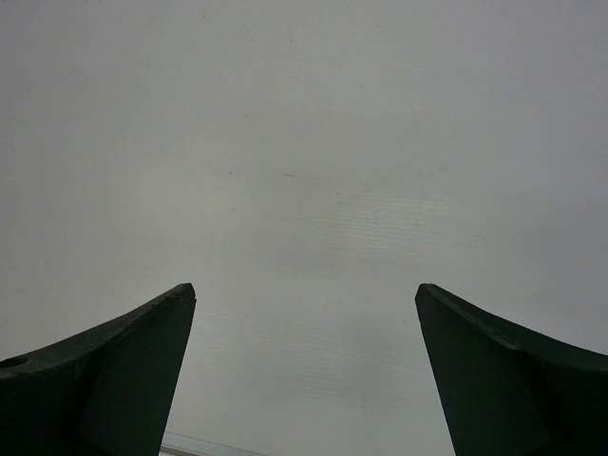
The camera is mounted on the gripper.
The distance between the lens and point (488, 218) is 13.5 in.
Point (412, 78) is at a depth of 14.5 in.
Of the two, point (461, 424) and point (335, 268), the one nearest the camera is point (461, 424).
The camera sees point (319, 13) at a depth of 15.3 in.
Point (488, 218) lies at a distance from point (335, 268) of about 5.8 in.
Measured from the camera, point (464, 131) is 13.9 in away.
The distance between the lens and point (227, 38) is 15.8 in.
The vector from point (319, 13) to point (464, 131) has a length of 7.6 in.
